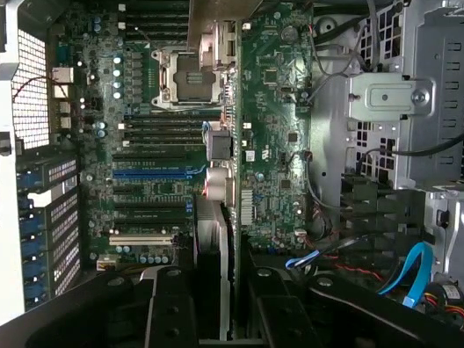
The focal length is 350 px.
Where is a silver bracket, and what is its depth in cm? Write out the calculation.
Pixel: (380, 96)
Opposite edges: (348, 97), (431, 97)
Span in the image = 431 - 348 = 83 px
Actual span ~ 8.6 cm
Distance = focal length * actual span / span in the image = 350 * 8.6 / 83 = 36.3 cm
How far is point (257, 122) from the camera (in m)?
0.425
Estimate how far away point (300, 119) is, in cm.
42.5
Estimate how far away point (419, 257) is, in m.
0.342
